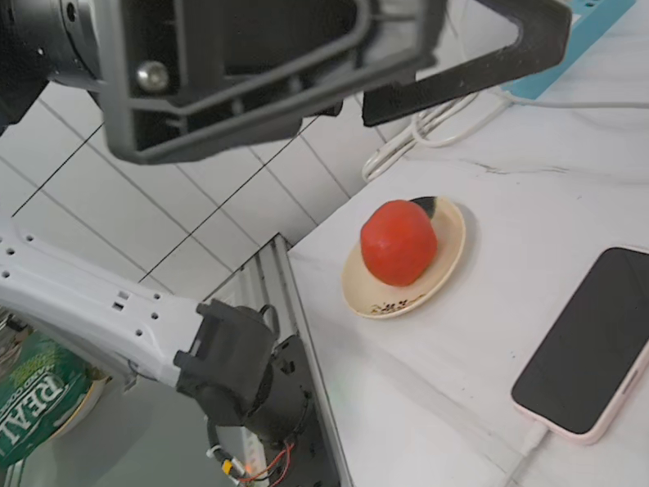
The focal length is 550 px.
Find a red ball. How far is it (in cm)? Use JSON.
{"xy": [398, 232], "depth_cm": 54.8}
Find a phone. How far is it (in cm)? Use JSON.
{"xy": [621, 310], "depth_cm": 41.9}
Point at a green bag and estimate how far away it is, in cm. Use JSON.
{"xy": [32, 399], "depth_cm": 79.2}
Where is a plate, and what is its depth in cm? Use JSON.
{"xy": [376, 300], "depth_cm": 58.8}
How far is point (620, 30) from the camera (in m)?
0.607
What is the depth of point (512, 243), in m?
0.531
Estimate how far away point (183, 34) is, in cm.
13.1
